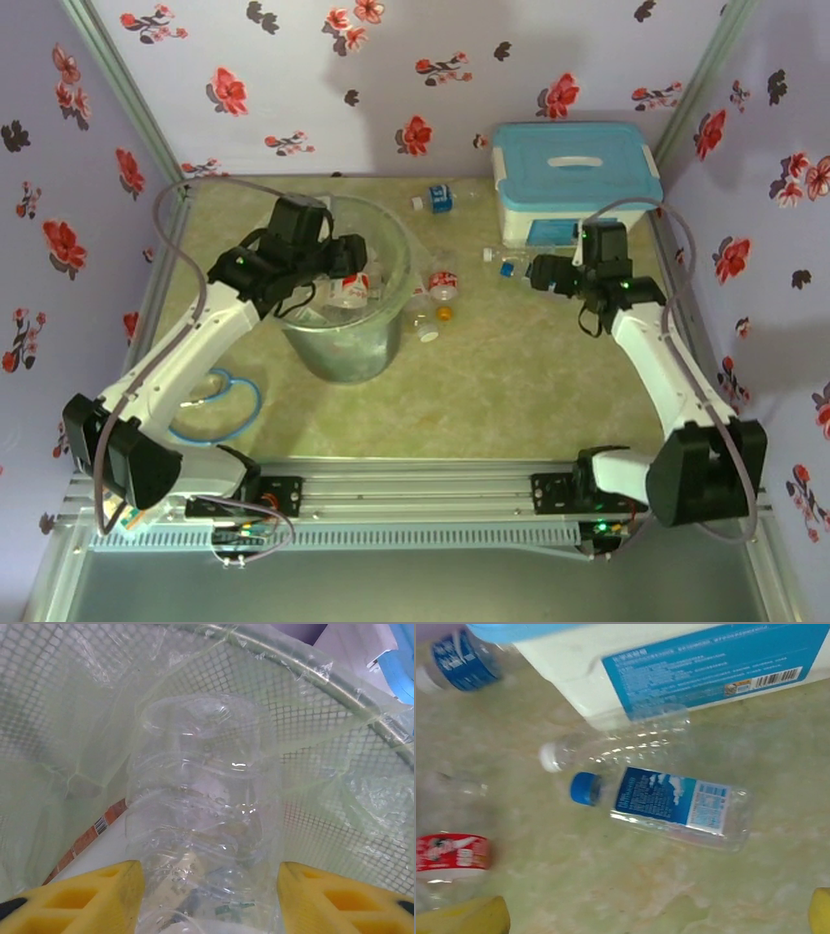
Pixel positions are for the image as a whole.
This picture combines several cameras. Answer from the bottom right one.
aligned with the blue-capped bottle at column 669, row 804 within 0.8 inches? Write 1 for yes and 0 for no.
0
